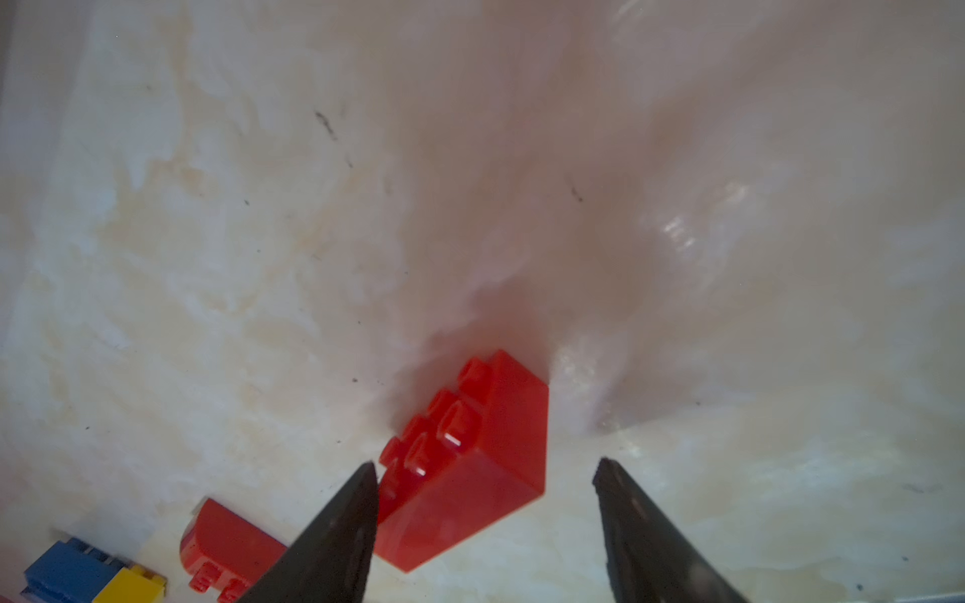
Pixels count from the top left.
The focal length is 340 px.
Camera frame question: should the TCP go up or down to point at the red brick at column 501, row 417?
up

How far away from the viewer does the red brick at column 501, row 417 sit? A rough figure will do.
8 cm

